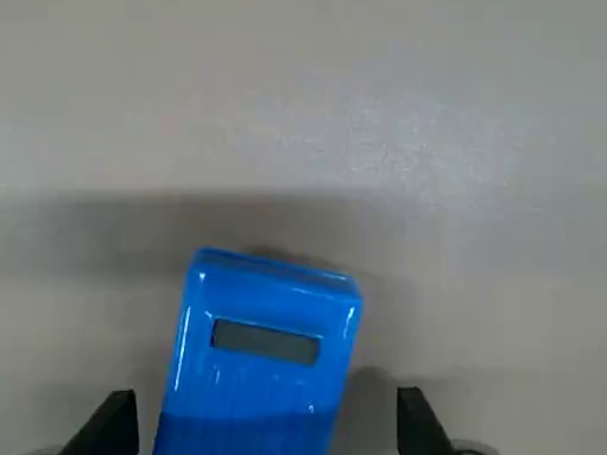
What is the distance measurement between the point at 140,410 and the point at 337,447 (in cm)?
7.2

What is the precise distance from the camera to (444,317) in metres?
0.16

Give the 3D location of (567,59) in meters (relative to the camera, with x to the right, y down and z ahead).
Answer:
(0.089, -0.057, 0.156)

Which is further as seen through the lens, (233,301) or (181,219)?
(181,219)

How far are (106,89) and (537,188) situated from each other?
15.1 centimetres

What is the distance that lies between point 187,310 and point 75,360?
6.4cm

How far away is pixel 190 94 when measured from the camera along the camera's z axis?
0.510ft

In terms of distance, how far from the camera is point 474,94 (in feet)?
0.51

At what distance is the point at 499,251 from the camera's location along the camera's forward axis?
0.16 m

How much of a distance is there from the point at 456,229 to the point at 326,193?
0.05 meters

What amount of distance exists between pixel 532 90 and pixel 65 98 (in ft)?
0.52

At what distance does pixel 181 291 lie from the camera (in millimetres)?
160

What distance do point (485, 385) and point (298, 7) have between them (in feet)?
0.48

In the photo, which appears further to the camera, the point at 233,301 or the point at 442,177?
the point at 442,177

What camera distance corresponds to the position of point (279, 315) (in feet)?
0.42

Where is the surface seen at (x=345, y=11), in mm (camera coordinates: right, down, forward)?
(14, -72, 154)

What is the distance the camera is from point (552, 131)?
0.16 meters

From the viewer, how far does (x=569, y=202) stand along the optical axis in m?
0.16

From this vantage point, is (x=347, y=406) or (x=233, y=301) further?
(x=347, y=406)

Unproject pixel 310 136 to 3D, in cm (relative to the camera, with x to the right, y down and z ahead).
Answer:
(0.2, -3.1, 15.7)

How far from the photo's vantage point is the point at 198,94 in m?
0.16
